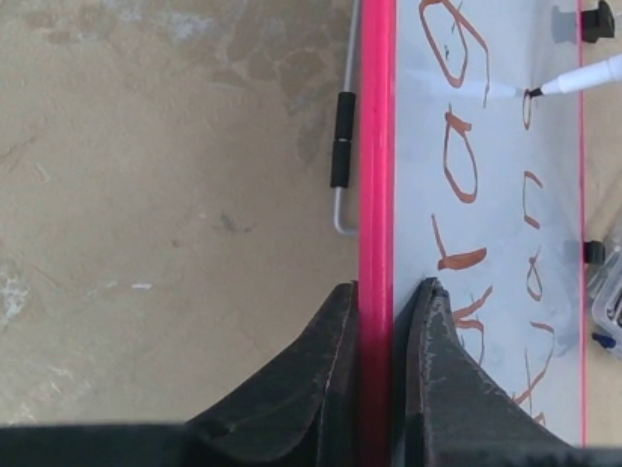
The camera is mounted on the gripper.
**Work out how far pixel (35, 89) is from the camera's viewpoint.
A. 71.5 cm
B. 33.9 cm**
B.

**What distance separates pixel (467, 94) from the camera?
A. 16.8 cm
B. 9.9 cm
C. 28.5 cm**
A.

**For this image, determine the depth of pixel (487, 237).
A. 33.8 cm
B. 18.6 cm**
B.

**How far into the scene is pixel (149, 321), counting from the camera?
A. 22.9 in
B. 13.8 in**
B.

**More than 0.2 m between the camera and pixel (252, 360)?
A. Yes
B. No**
A.

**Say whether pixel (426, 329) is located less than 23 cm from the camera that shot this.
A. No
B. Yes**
B.

